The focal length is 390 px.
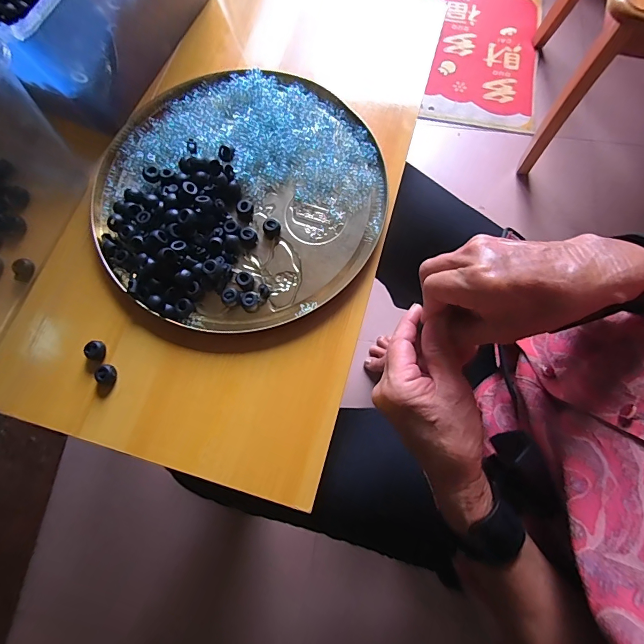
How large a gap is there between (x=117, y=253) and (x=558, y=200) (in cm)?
103.6

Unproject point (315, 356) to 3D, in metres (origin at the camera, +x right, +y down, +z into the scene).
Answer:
(-0.006, 0.032, 0.373)

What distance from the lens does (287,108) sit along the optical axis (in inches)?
16.11

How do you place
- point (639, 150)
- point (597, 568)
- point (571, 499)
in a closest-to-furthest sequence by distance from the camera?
1. point (597, 568)
2. point (571, 499)
3. point (639, 150)

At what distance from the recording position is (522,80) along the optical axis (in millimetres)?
1032

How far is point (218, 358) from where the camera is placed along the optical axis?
0.369 m

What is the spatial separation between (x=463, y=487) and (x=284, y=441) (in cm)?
15.8

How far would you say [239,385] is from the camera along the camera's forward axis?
36.6 cm

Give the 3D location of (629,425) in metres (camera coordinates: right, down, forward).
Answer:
(0.218, 0.073, 0.272)

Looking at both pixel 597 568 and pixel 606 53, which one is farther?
pixel 606 53

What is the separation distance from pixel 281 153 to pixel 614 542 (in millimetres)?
418

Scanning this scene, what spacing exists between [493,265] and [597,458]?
167 mm

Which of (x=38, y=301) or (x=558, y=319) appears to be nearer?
(x=558, y=319)

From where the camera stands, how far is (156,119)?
42.4 centimetres

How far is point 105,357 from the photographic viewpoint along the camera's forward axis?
0.370 meters

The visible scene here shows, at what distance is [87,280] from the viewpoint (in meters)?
0.384

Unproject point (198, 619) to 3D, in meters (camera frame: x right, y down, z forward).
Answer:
(-0.326, 0.779, 1.064)

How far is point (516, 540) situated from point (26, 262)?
1.595 ft

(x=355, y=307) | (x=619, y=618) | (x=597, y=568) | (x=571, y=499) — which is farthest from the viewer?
(x=355, y=307)

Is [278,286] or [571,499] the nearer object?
[571,499]

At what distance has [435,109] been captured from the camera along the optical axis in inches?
39.88

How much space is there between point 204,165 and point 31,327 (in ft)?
0.750

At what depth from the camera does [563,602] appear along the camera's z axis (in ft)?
0.969
